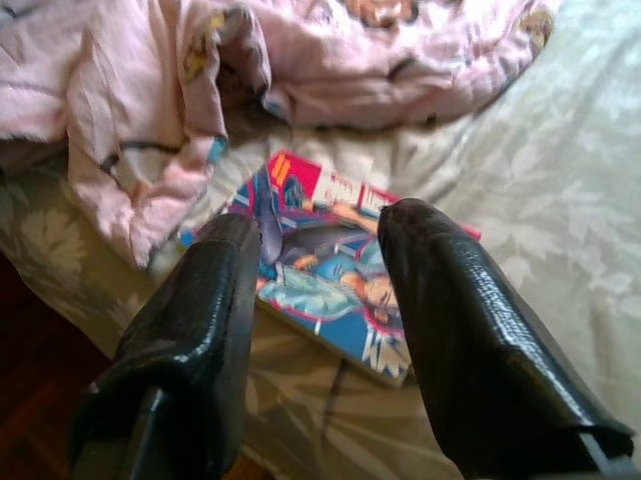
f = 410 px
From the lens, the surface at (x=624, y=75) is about 47.7cm away.
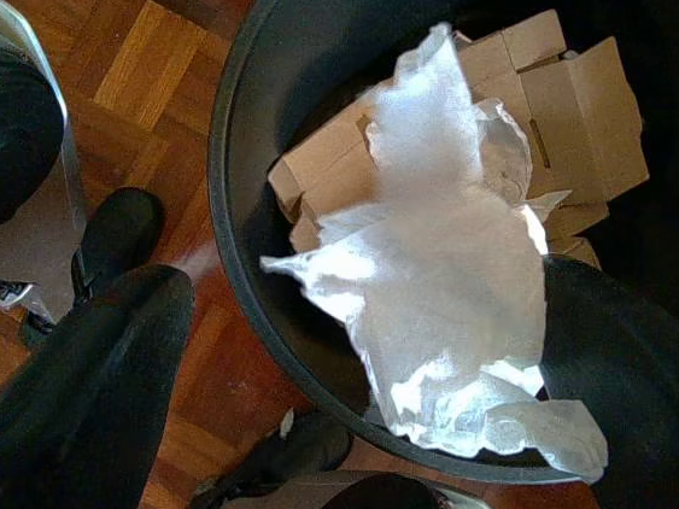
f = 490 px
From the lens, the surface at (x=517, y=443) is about 8.8cm away.
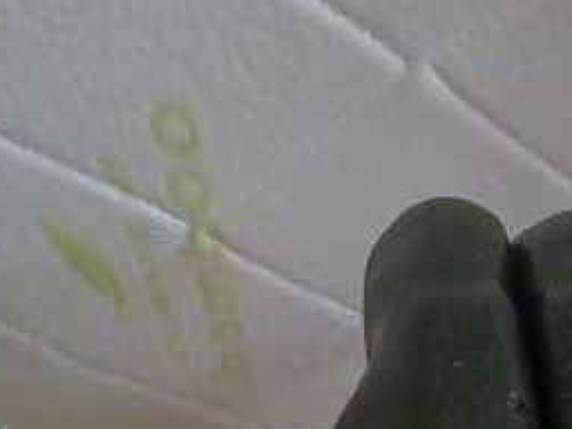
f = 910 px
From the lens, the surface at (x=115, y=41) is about 27.3cm away.
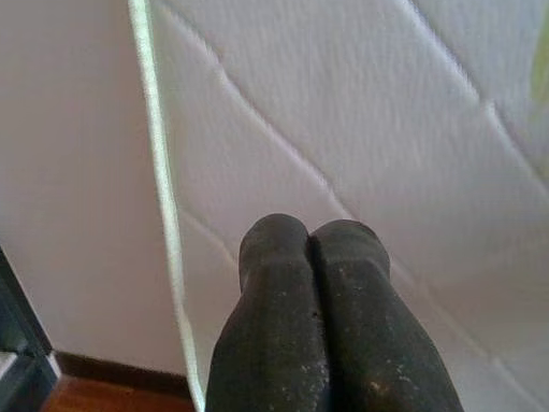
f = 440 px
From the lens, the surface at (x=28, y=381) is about 78.0cm away.
